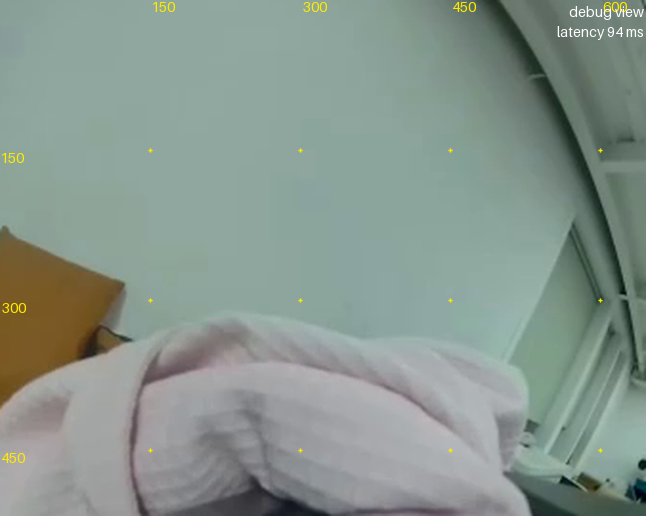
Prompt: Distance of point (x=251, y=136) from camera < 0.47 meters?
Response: no

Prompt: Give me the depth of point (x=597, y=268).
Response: 1.94 meters

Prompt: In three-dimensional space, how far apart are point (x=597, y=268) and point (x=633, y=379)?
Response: 3.05 meters

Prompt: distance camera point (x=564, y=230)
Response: 1.58 meters

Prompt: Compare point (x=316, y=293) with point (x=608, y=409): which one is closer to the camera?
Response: point (x=316, y=293)

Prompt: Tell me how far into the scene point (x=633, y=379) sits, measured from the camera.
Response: 2.58 meters

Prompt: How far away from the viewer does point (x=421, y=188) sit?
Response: 1.17 meters

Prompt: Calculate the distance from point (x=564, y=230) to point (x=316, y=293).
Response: 1.78 meters

